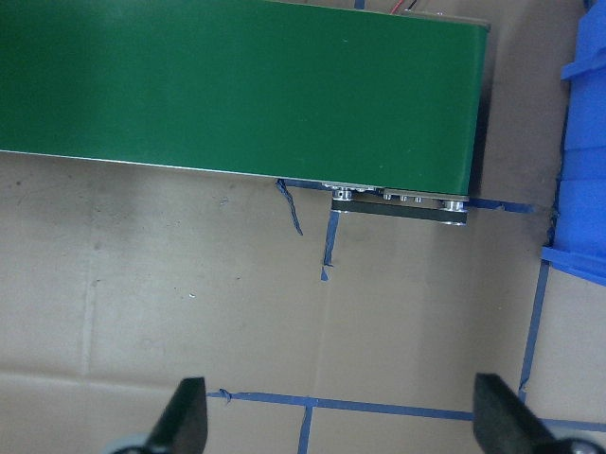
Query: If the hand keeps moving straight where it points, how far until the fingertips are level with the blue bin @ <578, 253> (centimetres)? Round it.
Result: Approx. 27cm.
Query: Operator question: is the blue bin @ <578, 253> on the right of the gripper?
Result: Yep.
